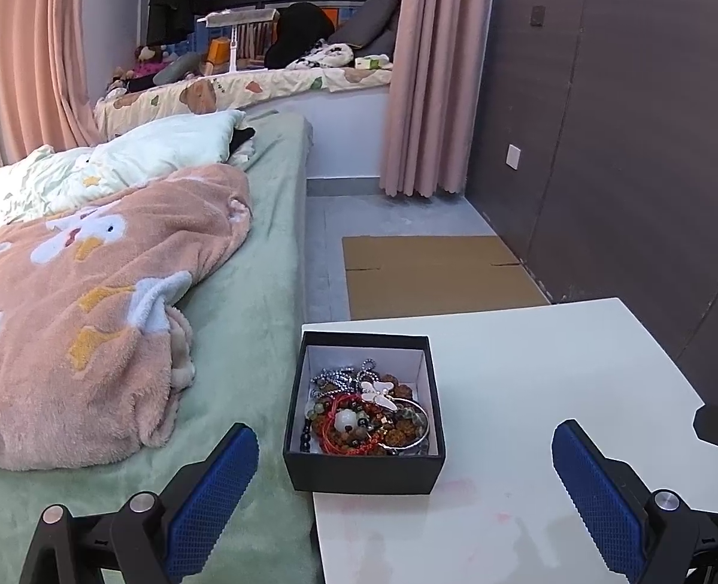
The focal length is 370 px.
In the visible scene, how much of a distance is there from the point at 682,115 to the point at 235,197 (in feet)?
3.232

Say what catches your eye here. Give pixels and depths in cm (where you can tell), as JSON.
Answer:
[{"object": "pink fleece blanket", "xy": [61, 309]}, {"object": "bed", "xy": [259, 309], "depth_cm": 43.3}, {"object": "dark panelled wall", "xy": [672, 147], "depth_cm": 58.6}, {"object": "black open box", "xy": [366, 468], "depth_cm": 22.2}, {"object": "white table", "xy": [523, 507], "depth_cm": 23.1}]

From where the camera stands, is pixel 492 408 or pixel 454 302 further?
pixel 454 302

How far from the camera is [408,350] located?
0.312 meters

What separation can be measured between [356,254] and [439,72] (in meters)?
0.901

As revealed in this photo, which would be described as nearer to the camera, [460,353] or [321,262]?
[460,353]

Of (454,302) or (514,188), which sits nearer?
(454,302)

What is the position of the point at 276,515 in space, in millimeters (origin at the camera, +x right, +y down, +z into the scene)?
(-67, 165, 237)

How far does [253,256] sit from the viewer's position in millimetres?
537

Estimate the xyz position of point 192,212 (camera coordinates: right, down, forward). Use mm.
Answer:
(-259, -124, 521)

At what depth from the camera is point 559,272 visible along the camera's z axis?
1.118m

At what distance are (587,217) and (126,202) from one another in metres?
1.152

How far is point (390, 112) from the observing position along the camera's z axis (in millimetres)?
1529

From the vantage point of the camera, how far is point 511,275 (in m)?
1.303

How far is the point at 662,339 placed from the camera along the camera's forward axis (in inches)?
26.38

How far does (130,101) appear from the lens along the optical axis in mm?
1422

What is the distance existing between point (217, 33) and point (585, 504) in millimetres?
2116

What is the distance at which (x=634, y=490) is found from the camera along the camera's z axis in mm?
57
